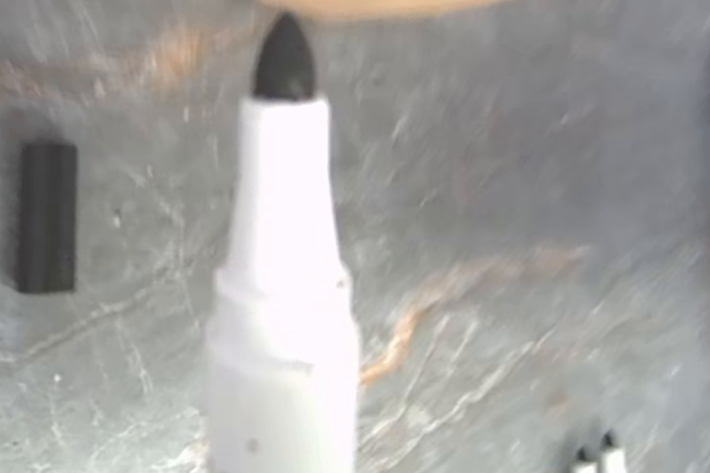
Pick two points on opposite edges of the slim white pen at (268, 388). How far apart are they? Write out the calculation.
Actual size ≈ 1.3 cm
Edge pixels: (206, 388), (357, 388)
Apparent size = 357 - 206 = 151 px
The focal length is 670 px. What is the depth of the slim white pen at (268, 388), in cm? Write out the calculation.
Depth = focal length * actual size / apparent size = 670 * 1.3 / 151 = 5.8 cm
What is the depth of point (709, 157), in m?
0.318
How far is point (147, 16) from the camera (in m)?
0.188
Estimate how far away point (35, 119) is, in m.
0.172
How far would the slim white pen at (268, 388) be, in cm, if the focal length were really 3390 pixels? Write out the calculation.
Depth = focal length * actual size / apparent size = 3390 * 1.3 / 151 = 29.2 cm
